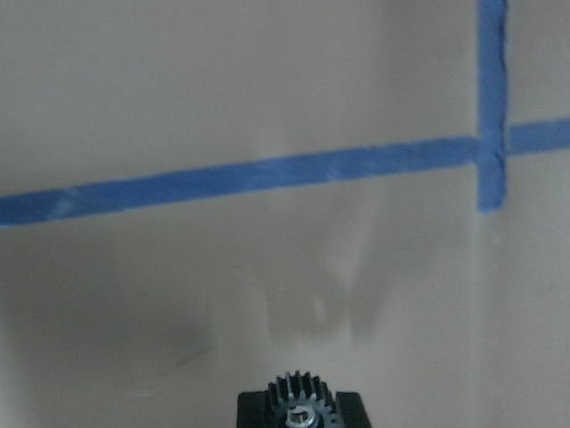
**Less than 3 inches between the lens and pixel (0, 319)? Answer in JSON.**
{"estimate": false}

**distance from camera to pixel (305, 343) (inches)? Answer in JSON.**
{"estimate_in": 7.4}

**Depth comparison between pixel (488, 298) and pixel (295, 413): which is farther? Answer in JSON.**
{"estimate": "pixel (488, 298)"}

**What is the direct line distance between pixel (488, 298) and pixel (291, 343) (inches)? Answer in JSON.**
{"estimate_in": 2.9}

**Pixel (401, 361) vs pixel (566, 22): is the first one nearer the camera? Answer in JSON.**
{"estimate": false}

**Pixel (291, 343) — depth (inches)? Answer in JSON.**
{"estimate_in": 7.4}

